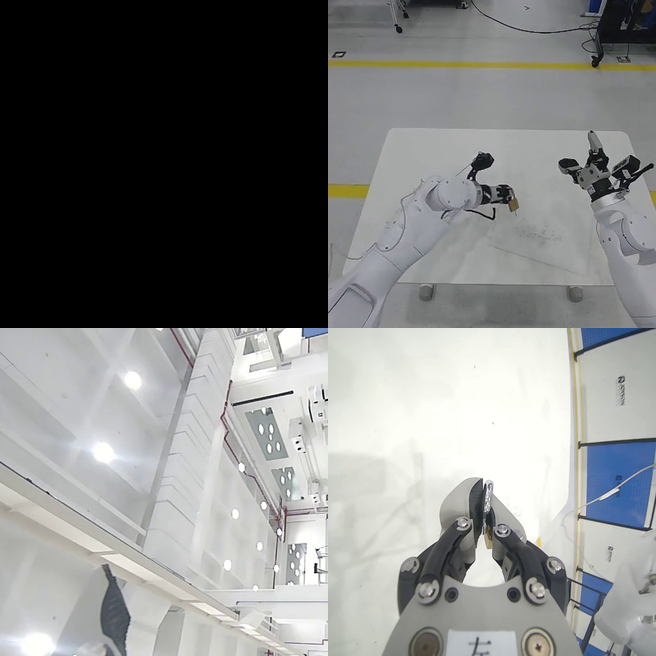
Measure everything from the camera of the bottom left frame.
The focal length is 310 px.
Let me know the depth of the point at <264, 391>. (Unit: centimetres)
~717cm

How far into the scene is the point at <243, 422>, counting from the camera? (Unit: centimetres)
~759cm

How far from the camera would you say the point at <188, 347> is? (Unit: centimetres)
~709cm

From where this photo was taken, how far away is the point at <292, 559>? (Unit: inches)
~256in

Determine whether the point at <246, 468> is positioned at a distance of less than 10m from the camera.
yes

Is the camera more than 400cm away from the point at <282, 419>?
yes

